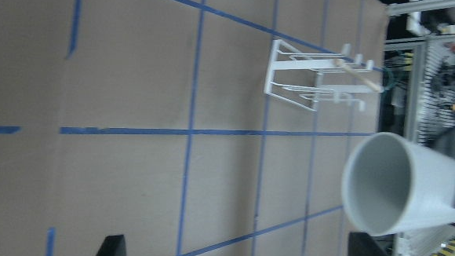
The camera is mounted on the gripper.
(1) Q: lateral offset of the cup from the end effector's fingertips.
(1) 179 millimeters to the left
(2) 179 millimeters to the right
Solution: (2)
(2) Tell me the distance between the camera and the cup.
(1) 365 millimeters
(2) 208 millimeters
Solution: (1)
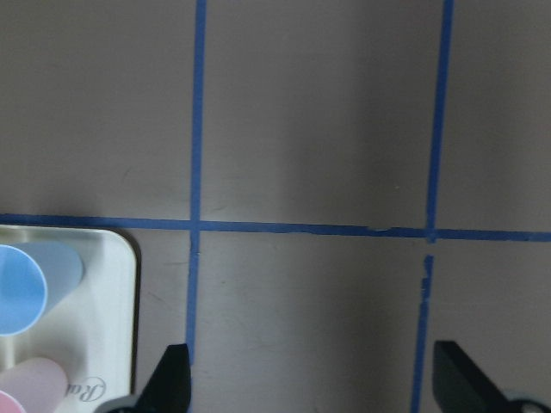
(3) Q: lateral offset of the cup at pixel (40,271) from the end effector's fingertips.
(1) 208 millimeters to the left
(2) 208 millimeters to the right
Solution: (1)
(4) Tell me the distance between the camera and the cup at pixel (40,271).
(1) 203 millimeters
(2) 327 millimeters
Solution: (2)
